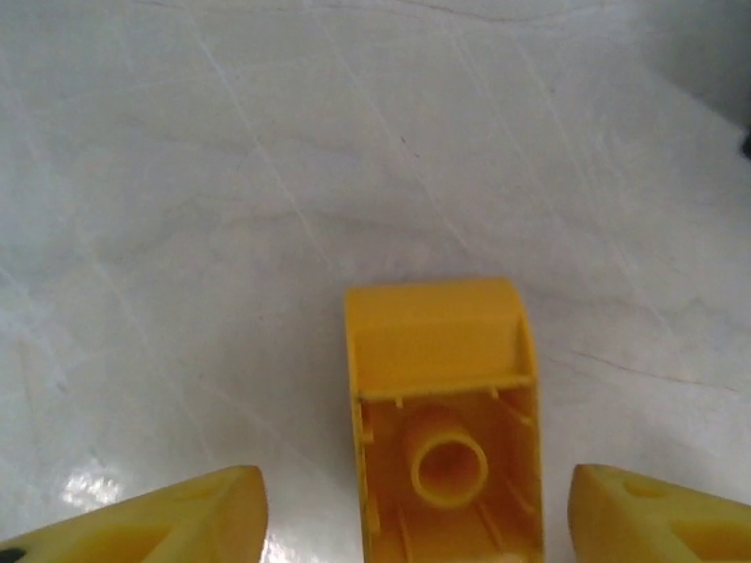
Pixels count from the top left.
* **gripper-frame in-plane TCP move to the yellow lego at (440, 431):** 0.4 centimetres right and 1.3 centimetres up
